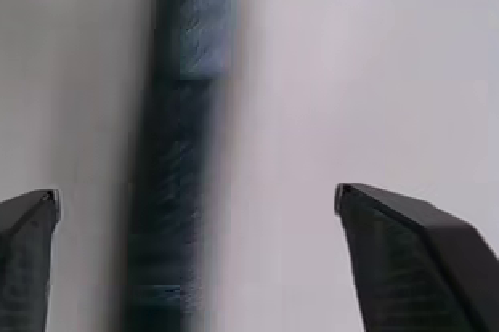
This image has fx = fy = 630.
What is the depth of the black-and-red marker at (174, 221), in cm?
14.5
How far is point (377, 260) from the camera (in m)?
0.087
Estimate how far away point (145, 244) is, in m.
0.143
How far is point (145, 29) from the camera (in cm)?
15.6
